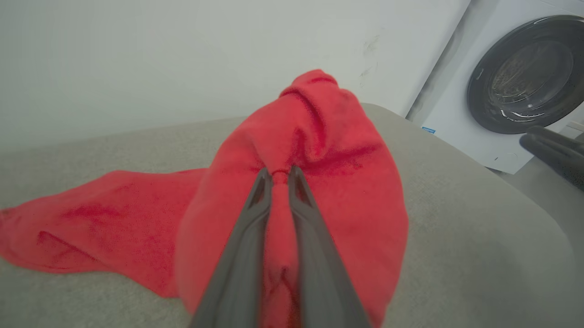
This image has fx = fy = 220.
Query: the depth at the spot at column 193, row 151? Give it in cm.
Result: Close to 30.4 cm.
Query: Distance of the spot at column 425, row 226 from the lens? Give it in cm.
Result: The spot at column 425, row 226 sits about 28.0 cm away.
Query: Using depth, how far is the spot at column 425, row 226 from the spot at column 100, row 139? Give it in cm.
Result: Somewhere around 44.6 cm.
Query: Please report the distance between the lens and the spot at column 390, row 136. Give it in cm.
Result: About 47.2 cm from the camera.
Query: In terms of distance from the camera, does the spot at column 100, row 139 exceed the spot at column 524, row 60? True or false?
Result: false
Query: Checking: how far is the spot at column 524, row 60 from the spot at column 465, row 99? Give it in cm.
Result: Roughly 22.1 cm.
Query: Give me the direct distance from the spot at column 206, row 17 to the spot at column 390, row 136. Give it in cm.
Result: Approximately 43.4 cm.
